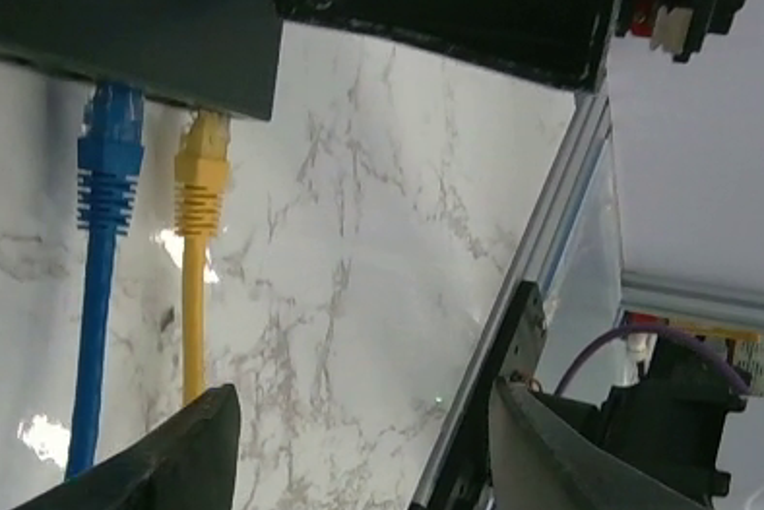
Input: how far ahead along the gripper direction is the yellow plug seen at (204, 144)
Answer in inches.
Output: 3.2 inches
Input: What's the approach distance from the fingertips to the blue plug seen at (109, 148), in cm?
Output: 5.7 centimeters
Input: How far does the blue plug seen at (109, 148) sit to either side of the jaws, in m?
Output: left: 0.058 meters
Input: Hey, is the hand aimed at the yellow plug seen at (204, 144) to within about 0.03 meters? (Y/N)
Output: N
